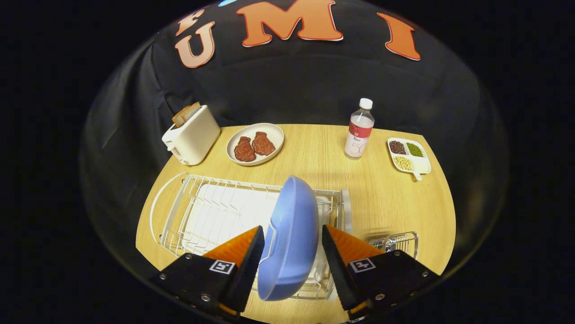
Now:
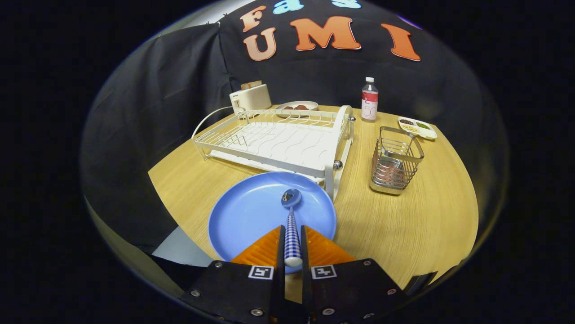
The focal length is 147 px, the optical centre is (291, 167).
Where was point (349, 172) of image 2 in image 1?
hidden
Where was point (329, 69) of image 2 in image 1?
[293, 70]
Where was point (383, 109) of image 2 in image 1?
hidden
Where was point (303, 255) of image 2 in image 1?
on the gripper
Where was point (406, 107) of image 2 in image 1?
[395, 118]
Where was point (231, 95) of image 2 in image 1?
[165, 139]
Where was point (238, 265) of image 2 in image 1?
on the gripper
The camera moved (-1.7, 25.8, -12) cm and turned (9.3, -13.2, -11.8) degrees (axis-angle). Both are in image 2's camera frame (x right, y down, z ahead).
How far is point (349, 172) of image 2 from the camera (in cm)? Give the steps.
Same point in image 1: hidden, so can't triangulate
Depth by eye ≈ 27.6 cm
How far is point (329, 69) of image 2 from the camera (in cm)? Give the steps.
Same point in image 1: (293, 70)
Lens distortion: too large to triangulate
Depth by eye ≈ 54.0 cm
